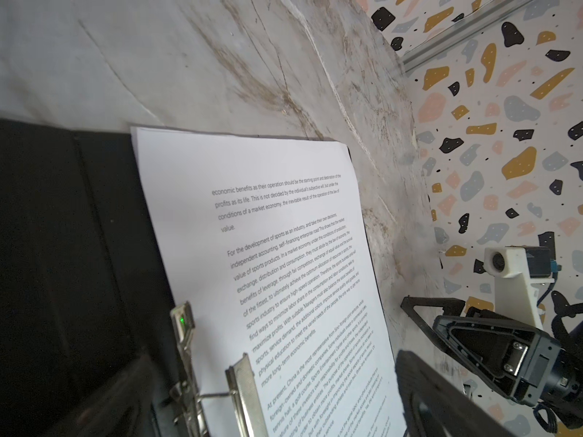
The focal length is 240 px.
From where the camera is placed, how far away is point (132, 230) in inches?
3.79

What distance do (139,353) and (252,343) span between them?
58 mm

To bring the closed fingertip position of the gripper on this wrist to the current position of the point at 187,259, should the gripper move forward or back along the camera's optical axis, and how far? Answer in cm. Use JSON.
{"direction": "forward", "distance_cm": 2.1}

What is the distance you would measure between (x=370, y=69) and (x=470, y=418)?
0.425 m

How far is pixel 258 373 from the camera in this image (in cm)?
13.2

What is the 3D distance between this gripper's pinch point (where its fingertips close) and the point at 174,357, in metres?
0.045

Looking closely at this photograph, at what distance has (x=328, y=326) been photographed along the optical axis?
7.56 inches

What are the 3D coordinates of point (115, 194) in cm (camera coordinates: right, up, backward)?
(-7.2, 0.9, -9.4)

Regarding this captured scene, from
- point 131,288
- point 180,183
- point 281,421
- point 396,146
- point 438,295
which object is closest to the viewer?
point 131,288

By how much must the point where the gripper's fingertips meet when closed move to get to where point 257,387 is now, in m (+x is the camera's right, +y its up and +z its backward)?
(-0.012, -0.032, -0.038)

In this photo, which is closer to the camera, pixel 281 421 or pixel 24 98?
pixel 24 98

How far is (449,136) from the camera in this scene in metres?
0.590

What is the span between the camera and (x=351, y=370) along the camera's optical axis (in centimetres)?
20.6

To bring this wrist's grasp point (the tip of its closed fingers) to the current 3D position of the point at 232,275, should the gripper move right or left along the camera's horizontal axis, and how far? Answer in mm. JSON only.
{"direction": "left", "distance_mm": 25}

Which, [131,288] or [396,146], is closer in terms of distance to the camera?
[131,288]

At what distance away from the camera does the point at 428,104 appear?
1.997 ft

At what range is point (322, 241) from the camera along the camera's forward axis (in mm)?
205

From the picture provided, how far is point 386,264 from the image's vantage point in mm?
312

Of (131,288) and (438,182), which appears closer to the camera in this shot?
(131,288)

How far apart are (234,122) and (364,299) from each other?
0.194 m

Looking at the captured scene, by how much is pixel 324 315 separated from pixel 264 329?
6.5 centimetres

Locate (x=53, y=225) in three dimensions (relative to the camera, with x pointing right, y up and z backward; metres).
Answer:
(-0.082, -0.002, -0.078)

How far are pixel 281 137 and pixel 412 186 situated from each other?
36.0cm

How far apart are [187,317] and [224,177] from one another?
0.234 feet

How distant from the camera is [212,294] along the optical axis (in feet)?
0.389

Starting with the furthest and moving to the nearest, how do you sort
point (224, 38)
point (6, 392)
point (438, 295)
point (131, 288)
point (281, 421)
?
point (438, 295)
point (224, 38)
point (281, 421)
point (131, 288)
point (6, 392)

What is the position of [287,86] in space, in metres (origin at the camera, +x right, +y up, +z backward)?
(-0.005, 0.102, -0.208)
